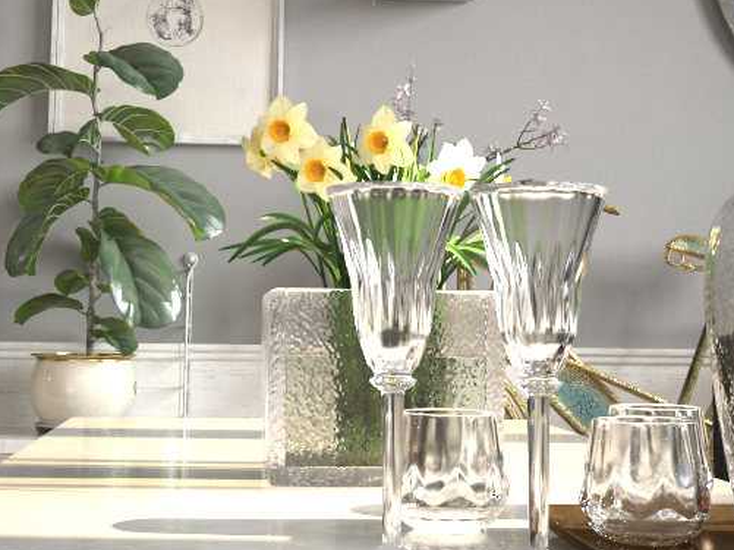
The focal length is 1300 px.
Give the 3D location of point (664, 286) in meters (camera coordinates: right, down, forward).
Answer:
(0.77, 0.03, 3.36)

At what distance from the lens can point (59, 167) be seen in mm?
3081

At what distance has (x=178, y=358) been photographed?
10.5ft

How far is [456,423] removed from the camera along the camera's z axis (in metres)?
0.90

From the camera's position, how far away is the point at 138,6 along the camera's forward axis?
3214mm

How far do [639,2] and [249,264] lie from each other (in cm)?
123

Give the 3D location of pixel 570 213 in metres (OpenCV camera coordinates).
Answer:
(0.12, -0.04, 0.74)

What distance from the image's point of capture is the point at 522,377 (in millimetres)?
763

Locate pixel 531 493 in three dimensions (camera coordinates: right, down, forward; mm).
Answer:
(95, 126, 762)

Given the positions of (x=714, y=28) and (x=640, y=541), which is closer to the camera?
(x=640, y=541)

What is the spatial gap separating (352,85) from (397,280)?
258cm

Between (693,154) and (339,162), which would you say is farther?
(693,154)

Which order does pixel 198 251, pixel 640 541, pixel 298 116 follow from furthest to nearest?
pixel 198 251 > pixel 298 116 > pixel 640 541

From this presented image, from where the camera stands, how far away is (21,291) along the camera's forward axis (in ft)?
10.4

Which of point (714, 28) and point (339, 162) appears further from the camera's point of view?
point (714, 28)

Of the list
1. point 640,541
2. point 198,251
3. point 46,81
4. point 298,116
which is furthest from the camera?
point 198,251

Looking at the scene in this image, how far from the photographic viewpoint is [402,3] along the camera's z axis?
3.31 meters

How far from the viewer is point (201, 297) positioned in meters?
3.23

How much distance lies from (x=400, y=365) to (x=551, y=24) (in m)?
2.72

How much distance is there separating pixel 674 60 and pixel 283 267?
3.81 ft

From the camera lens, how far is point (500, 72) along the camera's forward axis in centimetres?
333

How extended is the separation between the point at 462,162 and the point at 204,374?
2.14 m

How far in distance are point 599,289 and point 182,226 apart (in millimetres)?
1075
